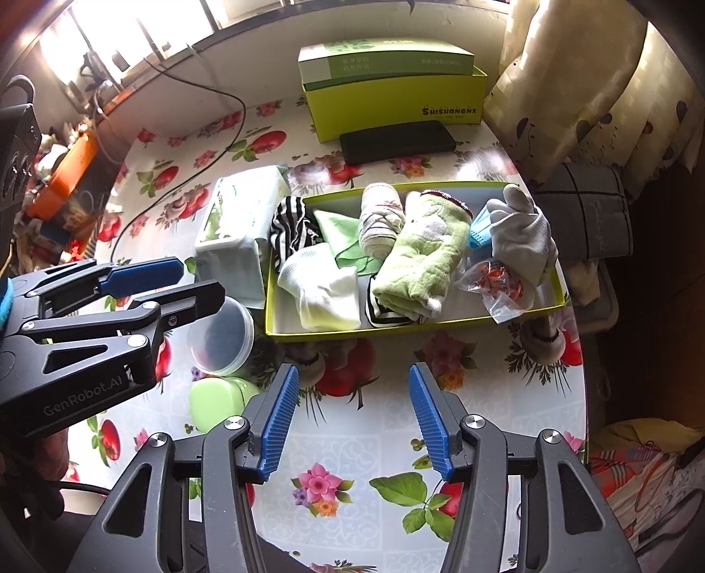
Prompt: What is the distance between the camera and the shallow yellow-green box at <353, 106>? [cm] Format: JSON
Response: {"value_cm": 31.9}

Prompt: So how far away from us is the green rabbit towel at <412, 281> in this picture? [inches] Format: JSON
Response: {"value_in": 7.7}

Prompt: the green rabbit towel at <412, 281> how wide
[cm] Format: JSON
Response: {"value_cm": 5.4}

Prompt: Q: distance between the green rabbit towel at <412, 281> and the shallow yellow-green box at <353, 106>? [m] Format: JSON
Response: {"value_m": 0.294}

